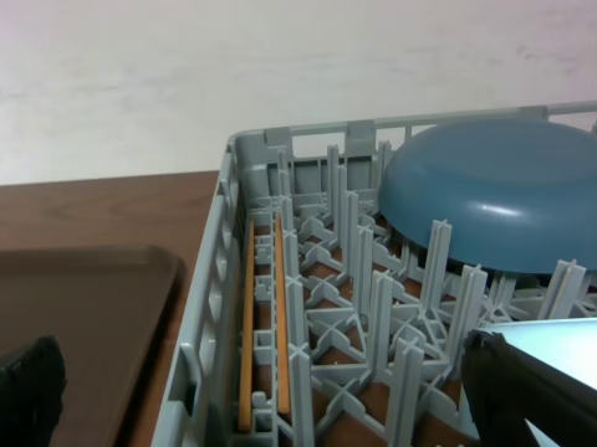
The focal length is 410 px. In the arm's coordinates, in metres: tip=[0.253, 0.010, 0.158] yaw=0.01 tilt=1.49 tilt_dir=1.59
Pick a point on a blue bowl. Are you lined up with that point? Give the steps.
Blue bowl: at (535, 186)
Where the gripper would land if lowered straight down: below the image
Gap right in the image ≈ 0.190 m
Gap up in the image ≈ 0.194 m
Image right, in the arm's axes = (cos(yaw), sin(yaw)) = (cos(0.01), sin(0.01)) = (1.000, 0.010)
Image up, in the arm's axes = (-sin(yaw), cos(yaw)) = (-0.010, 1.000)
Move = gap right × image right + gap up × image up = 0.190 × (1.000, 0.010) + 0.194 × (-0.010, 1.000) = (0.188, 0.196) m
New position = tip + move = (0.253, 0.010) + (0.188, 0.196) = (0.441, 0.206) m
Length of the move = √(0.188² + 0.196²) = 0.272 m
Lined up (within 0.02 m)? 0.272 ≥ 0.02, so no
